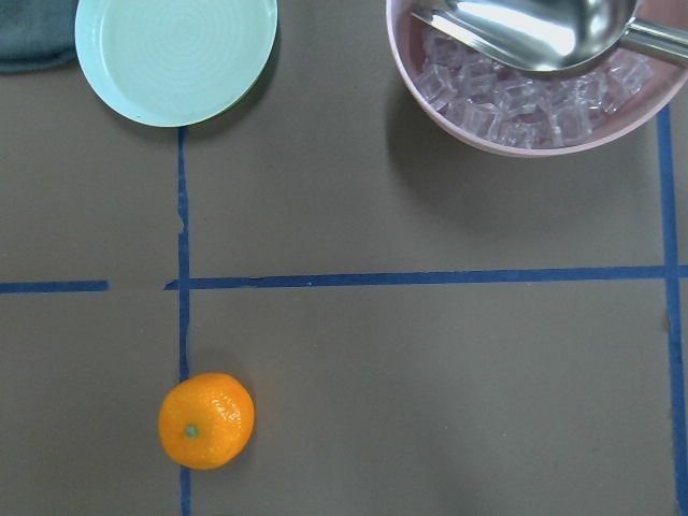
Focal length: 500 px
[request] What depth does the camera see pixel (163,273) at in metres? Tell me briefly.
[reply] Around 0.446 m.
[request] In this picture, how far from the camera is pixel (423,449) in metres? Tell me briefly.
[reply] 0.411 m, roughly.
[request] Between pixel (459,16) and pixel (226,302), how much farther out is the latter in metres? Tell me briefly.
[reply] Close to 0.106 m.
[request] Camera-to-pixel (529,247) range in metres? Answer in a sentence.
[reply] That's 0.406 m.
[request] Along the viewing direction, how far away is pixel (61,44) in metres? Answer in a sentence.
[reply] Its depth is about 0.452 m.
